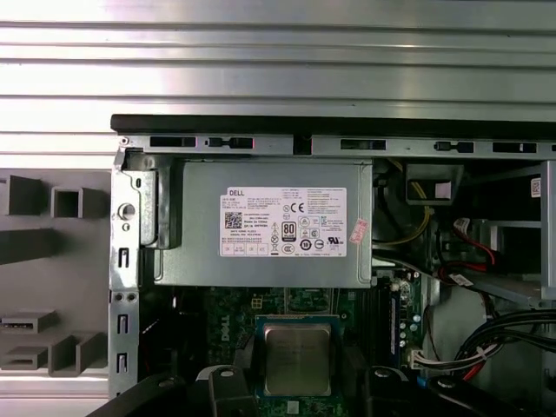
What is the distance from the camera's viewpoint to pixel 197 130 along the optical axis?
0.655 feet

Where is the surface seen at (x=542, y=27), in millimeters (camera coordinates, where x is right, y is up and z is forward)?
(291, 204, 374)

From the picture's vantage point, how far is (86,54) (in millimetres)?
370

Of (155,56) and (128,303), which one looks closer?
(128,303)

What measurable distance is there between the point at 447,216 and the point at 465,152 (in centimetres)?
12.5

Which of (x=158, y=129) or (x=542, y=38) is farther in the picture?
(x=542, y=38)

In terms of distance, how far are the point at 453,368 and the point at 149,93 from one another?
0.404 metres

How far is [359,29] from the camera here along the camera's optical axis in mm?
371

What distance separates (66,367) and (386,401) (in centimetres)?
34.6

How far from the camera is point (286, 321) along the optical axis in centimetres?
15.5

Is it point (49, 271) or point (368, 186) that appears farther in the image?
point (49, 271)

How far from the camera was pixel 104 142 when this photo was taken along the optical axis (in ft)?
1.211

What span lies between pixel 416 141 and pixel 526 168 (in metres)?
0.091

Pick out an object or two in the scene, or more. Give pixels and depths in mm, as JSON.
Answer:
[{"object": "grey power supply", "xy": [195, 229], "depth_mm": 211}]

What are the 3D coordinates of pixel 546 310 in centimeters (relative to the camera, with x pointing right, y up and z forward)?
(22.1, -8.0, 27.9)

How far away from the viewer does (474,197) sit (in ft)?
0.959

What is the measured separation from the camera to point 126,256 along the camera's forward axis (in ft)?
0.648

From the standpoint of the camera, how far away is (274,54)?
1.214ft
